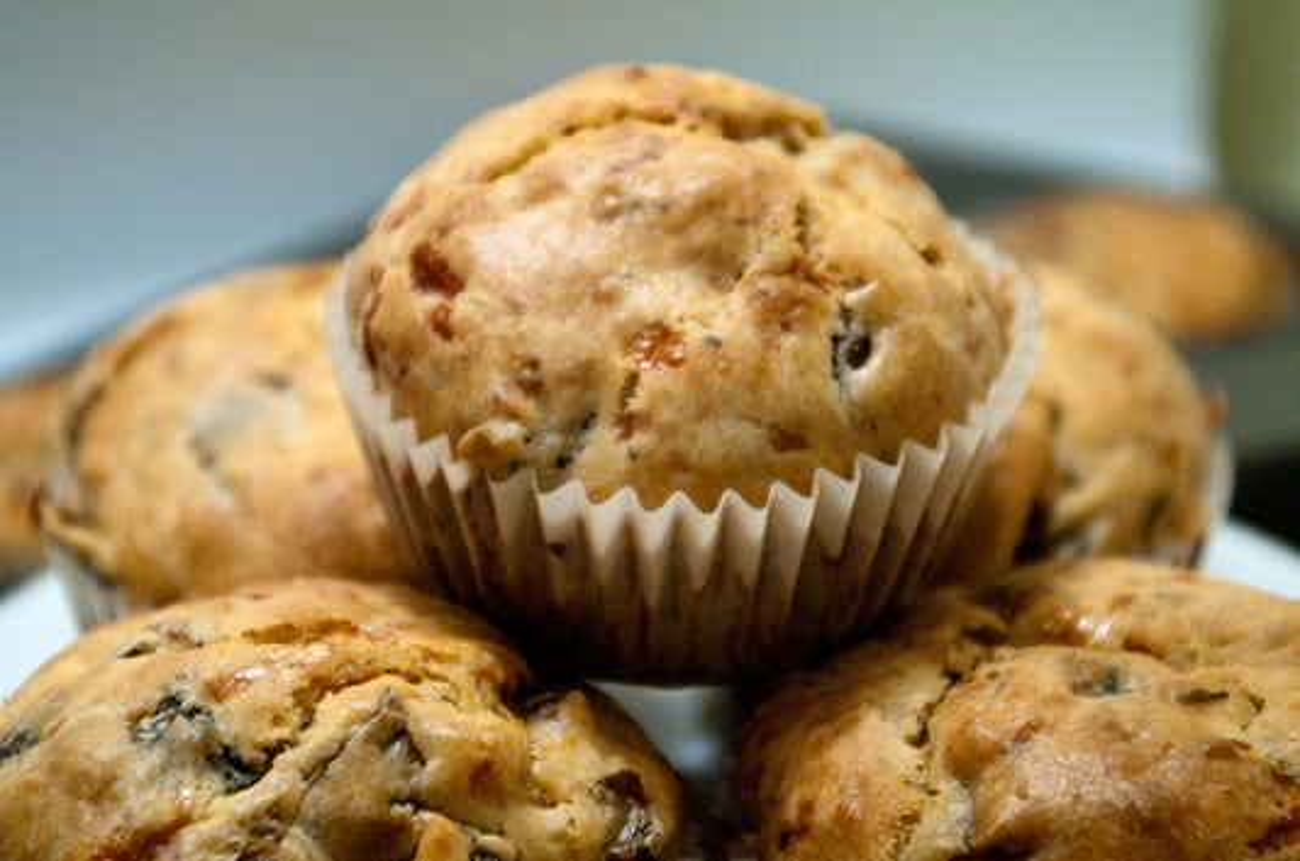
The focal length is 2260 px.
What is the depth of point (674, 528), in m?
0.22
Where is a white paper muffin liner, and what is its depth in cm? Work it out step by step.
Position in the image: (681, 550)
Edges: (403, 550), (954, 525)
Span in the image = sqrt((954 - 403)^2 + (550 - 525)^2) = 552 px
Physical span: about 5.7 cm
Distance = focal length * physical span / span in the image = 2260 * 5.7 / 552 = 23.3 cm
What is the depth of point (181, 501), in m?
0.27
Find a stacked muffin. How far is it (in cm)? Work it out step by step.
Position in the image: (213, 454)
Edges: (76, 606), (335, 264)
Span in the image = sqrt((335 - 76)^2 + (606 - 264)^2) = 429 px
Physical span: about 5.2 cm
Distance = focal length * physical span / span in the image = 2260 * 5.2 / 429 = 27.4 cm
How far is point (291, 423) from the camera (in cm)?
27.5
